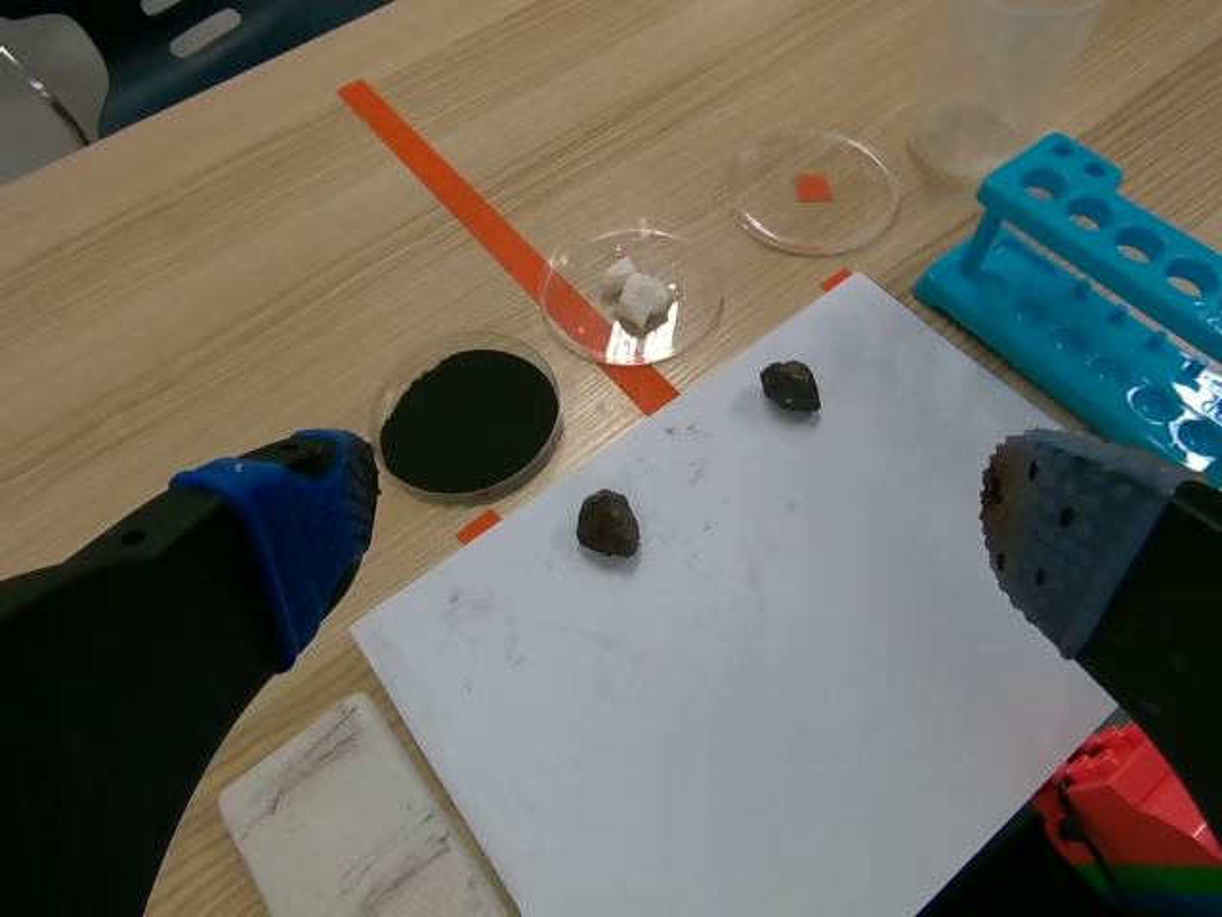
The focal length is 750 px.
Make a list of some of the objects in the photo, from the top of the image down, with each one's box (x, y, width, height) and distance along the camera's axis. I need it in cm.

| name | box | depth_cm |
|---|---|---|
| clear plastic cup | [909, 0, 197, 180] | 36.0 |
| dark blue chair | [0, 0, 390, 136] | 101.1 |
| petri dish | [729, 128, 170, 128] | 40.7 |
| blue test tube rack | [915, 134, 307, 351] | 34.5 |
| red plastic object | [794, 174, 40, 29] | 41.4 |
| petri dish | [540, 222, 184, 143] | 38.1 |
| white chunk | [601, 256, 37, 44] | 37.6 |
| white chunk | [615, 273, 55, 56] | 36.7 |
| white paper sheet | [353, 275, 758, 642] | 29.3 |
| petri dish | [370, 332, 191, 170] | 35.0 |
| dark rock | [760, 361, 61, 52] | 33.2 |
| dark rock | [577, 489, 63, 69] | 30.5 |
| red plastic object | [1033, 724, 189, 143] | 22.9 |

